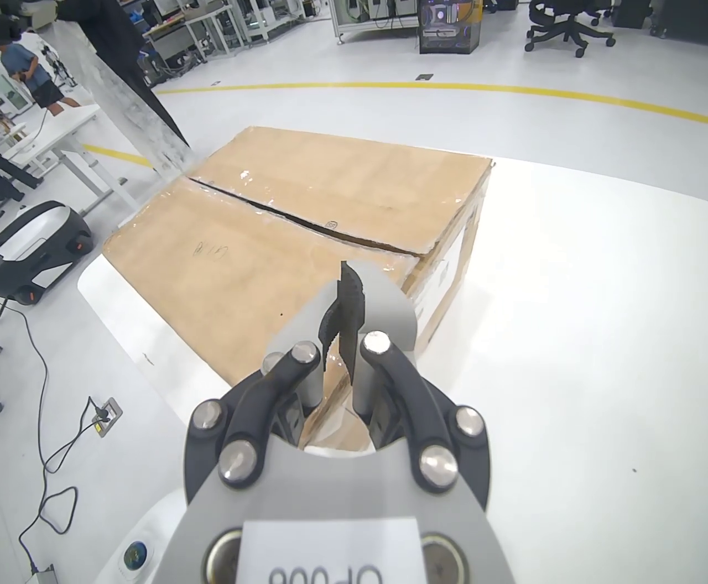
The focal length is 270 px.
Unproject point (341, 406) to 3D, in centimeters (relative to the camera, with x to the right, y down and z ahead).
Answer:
(0.0, 6.6, 14.4)

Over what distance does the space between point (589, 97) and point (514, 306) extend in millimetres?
2087

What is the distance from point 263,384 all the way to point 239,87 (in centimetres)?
381.4

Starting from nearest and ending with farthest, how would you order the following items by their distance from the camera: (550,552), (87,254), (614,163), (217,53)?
(550,552) < (614,163) < (87,254) < (217,53)

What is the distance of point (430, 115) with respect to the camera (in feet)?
5.485

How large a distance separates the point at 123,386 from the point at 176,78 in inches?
200.17

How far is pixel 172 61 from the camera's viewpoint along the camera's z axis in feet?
14.050

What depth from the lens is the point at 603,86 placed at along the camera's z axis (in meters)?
1.458

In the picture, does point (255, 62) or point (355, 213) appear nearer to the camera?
point (355, 213)

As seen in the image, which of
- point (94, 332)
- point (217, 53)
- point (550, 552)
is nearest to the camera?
point (550, 552)

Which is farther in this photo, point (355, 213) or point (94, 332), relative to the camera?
point (94, 332)

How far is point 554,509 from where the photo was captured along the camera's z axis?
0.196m

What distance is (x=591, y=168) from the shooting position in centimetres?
113.7

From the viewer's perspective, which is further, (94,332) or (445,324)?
(94,332)

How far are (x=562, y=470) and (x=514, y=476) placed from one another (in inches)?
1.65

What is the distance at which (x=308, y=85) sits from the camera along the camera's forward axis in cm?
243.1

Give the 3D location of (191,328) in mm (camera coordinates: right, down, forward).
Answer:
(-104, 30, 183)

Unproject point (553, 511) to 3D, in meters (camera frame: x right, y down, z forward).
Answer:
(0.176, 0.186, 0.195)

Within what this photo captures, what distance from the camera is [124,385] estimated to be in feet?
3.636

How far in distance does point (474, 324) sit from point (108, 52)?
2364 millimetres

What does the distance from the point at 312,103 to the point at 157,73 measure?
3820 millimetres

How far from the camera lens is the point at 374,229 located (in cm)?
19.0

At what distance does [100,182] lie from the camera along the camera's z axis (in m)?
2.253
